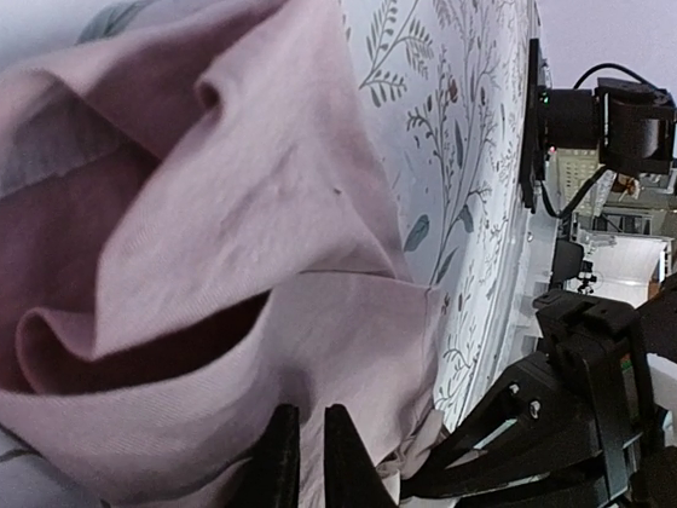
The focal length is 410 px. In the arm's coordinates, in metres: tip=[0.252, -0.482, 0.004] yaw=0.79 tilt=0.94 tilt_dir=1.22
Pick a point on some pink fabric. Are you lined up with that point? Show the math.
Pink fabric: at (132, 301)
Going straight down, the gripper lands at: (301, 417)
Offset right in the image ≈ -0.042 m
Offset up in the image ≈ 0.041 m
Image right, in the arm's axes = (cos(yaw), sin(yaw)) = (cos(0.79), sin(0.79)) = (0.704, 0.710)
Image up, in the arm's axes = (-sin(yaw), cos(yaw)) = (-0.710, 0.704)
Move = offset right · image right + offset up · image up = -0.042 · (0.704, 0.710) + 0.041 · (-0.710, 0.704) = (-0.059, -0.001) m
Goal = tip + move = (0.252, -0.482) + (-0.059, -0.001) = (0.193, -0.483) m
Distance to move = √((-0.059)² + (-0.001)²) = 0.059 m
Lined up (within 0.02 m)? 0.059 ≥ 0.02, so no
